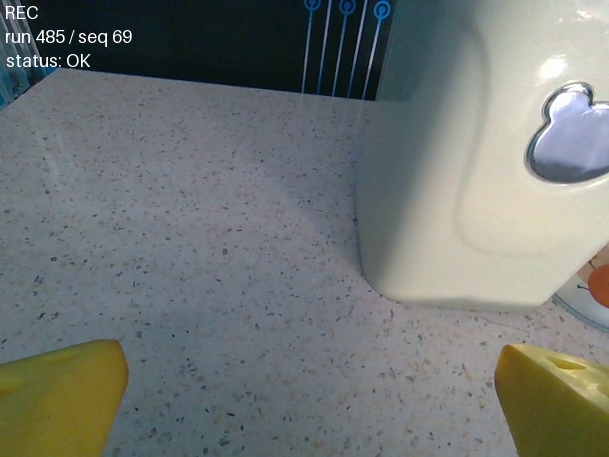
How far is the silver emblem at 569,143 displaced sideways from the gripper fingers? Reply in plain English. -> It comes to 9.7 centimetres right.
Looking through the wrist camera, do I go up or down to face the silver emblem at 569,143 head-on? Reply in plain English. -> Up in the wrist-cam view.
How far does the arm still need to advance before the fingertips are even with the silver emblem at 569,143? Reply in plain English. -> Something like 7.2 centimetres.
